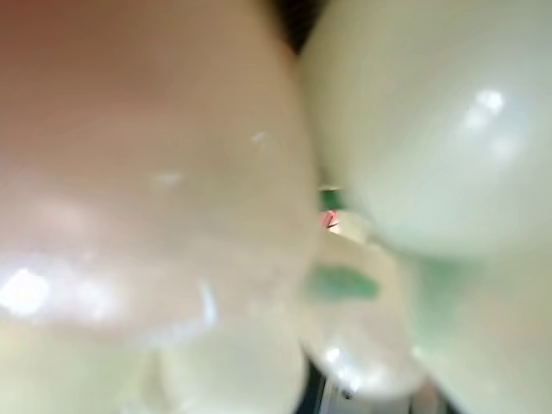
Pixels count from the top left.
the point at <141, 303> range from camera ... 117 mm.
depth of the point at <65, 48> ... 62 mm.
the point at <126, 306> z distance from camera ... 115 mm.
depth at the point at <82, 32> ... 62 mm.
